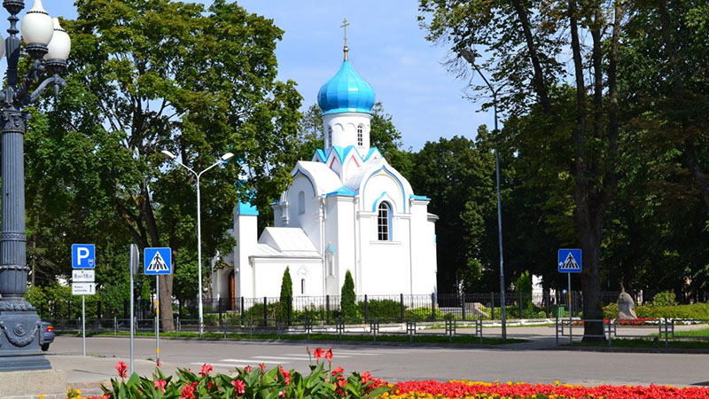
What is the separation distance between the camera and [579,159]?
24594 millimetres

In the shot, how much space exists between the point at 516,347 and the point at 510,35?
9.19 meters

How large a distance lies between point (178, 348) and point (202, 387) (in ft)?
74.9

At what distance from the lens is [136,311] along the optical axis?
4781 cm

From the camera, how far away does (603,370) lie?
17047 mm

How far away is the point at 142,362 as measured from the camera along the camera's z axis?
65.6ft

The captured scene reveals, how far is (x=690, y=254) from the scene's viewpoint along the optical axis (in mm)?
36156

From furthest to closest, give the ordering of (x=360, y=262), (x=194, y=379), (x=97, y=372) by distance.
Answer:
(x=360, y=262), (x=97, y=372), (x=194, y=379)

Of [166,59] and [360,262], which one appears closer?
[166,59]

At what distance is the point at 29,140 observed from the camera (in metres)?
33.1

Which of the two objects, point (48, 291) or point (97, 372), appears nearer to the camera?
point (97, 372)

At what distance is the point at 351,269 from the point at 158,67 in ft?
72.4

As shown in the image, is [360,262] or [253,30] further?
[360,262]

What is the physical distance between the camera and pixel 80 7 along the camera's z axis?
3566 centimetres

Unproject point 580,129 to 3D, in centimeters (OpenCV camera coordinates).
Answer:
(634, -196, 2469)

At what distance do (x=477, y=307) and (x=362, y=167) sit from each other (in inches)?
530

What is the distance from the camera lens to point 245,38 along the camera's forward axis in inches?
1452

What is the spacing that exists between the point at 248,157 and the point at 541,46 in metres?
14.6

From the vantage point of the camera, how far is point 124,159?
33875 mm

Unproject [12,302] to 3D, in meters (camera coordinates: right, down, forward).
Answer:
(-4.77, 1.44, 12.27)

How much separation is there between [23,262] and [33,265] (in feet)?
167

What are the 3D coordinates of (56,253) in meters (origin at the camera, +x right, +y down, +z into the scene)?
(-19.66, 3.54, 57.88)

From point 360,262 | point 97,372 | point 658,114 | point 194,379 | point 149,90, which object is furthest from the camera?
point 360,262
